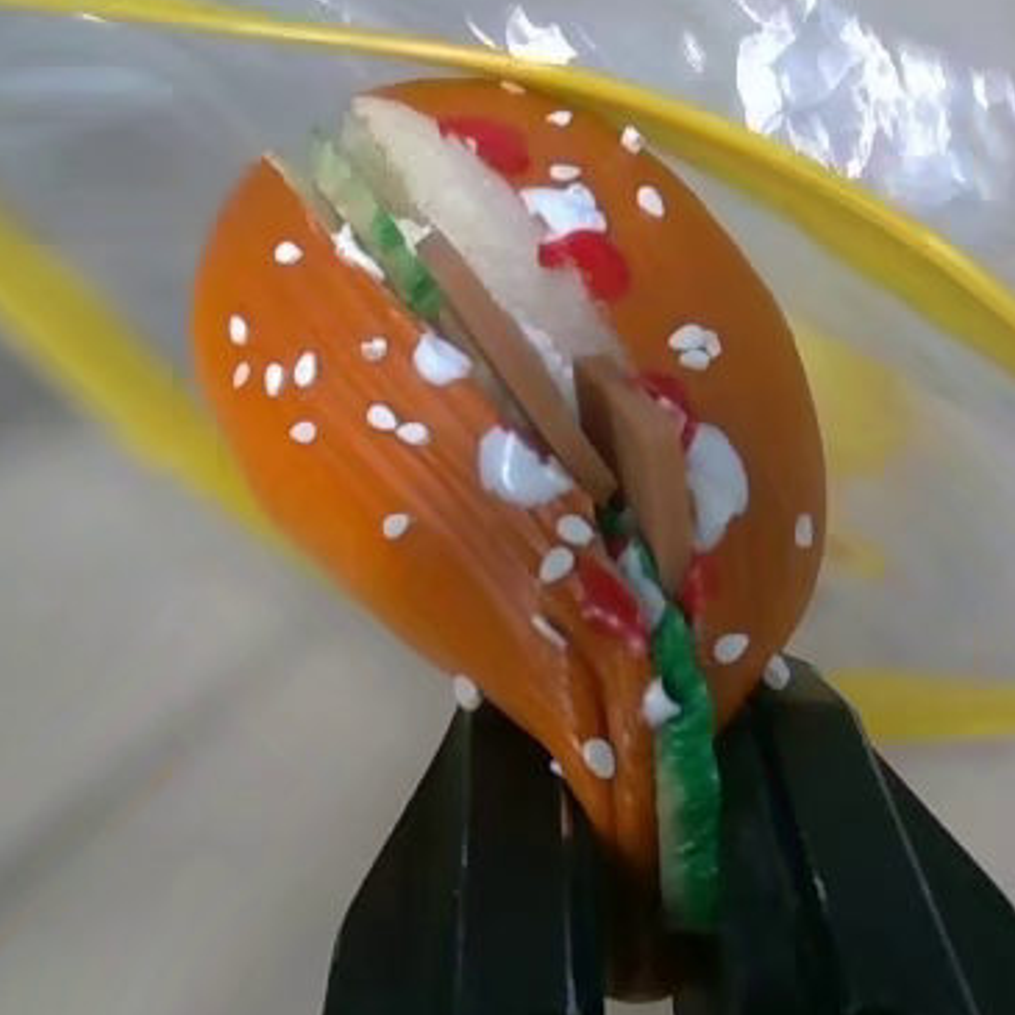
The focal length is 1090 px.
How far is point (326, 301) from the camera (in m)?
0.077
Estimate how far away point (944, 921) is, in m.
0.061
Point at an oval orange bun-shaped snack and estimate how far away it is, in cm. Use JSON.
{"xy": [390, 446], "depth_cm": 7.2}
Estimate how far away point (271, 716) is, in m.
0.154
